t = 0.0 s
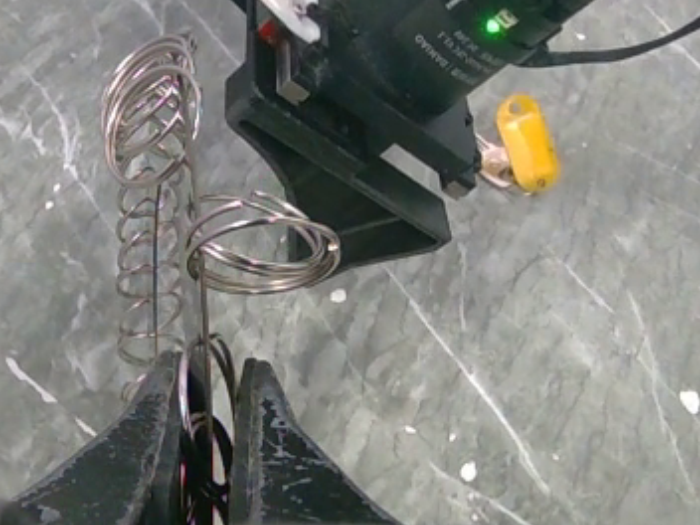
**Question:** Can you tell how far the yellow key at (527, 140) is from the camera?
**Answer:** Roughly 39.1 centimeters.

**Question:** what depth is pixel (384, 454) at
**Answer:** Roughly 32.4 centimeters.

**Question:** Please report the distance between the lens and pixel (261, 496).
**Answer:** Roughly 8.2 centimeters.

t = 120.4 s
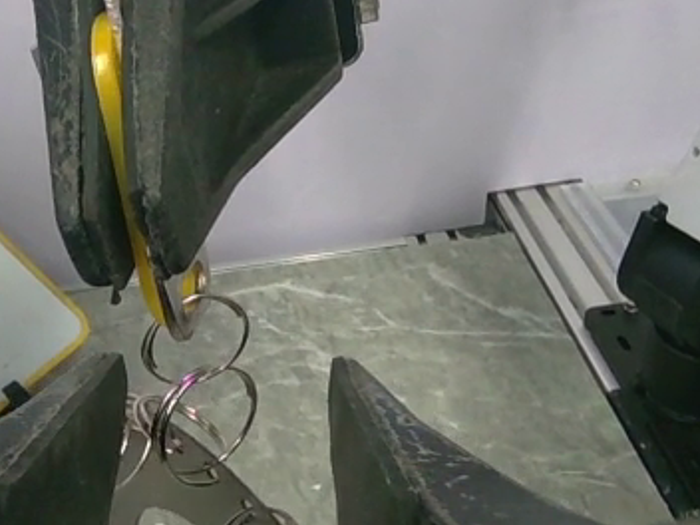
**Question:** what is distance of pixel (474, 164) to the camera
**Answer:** Roughly 77.0 centimeters.

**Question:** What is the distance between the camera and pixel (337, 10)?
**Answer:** Roughly 16.4 centimeters.

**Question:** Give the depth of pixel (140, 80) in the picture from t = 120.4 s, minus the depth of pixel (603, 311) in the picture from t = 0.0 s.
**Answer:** -27.0 centimeters.

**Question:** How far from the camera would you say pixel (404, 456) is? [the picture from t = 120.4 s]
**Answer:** Roughly 10.2 centimeters.

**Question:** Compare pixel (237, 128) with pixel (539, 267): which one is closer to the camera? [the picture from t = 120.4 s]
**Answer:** Pixel (237, 128).

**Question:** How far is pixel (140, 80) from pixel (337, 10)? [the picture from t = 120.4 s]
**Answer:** Roughly 7.2 centimeters.

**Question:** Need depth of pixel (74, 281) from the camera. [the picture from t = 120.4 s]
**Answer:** Roughly 75.8 centimeters.

